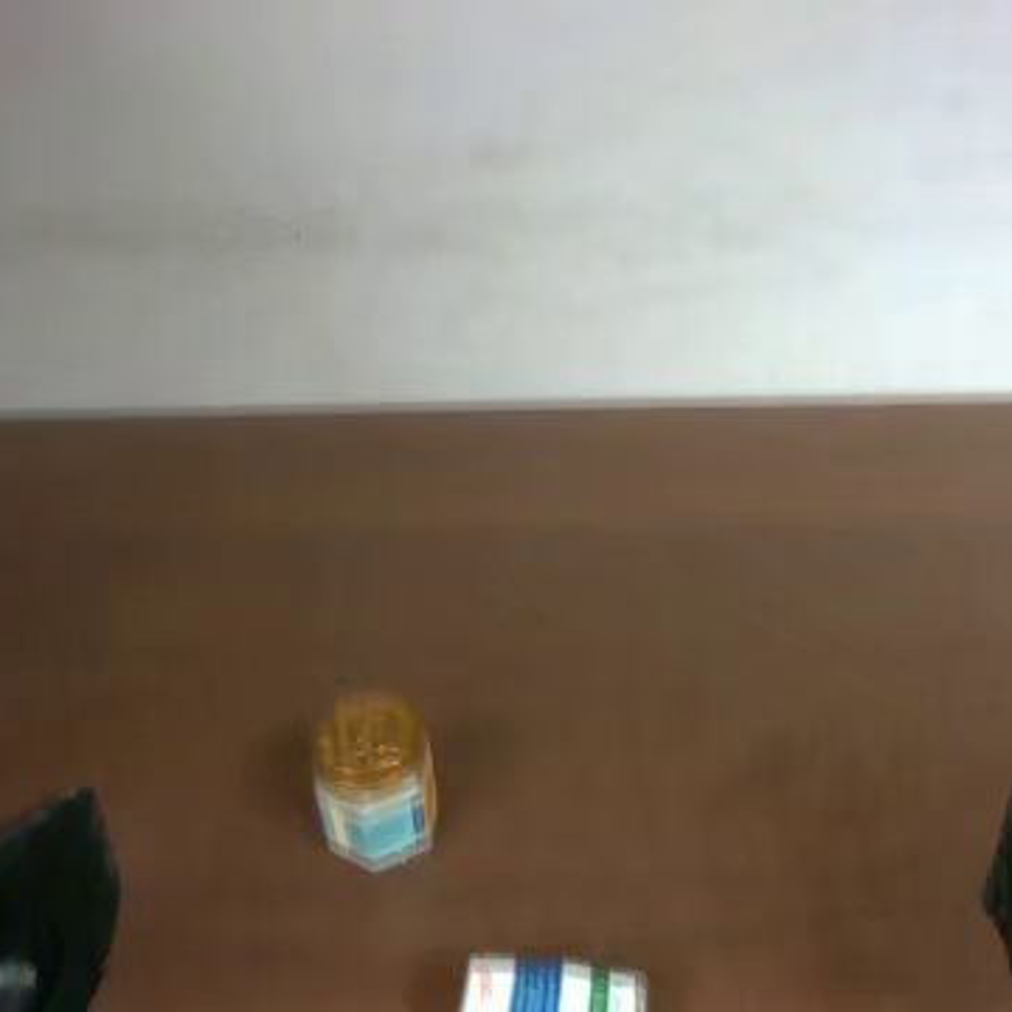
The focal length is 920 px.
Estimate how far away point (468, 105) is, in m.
0.55
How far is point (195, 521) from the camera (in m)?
0.53
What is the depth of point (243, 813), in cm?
35.6
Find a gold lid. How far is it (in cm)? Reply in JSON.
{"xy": [369, 732], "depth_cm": 32.1}
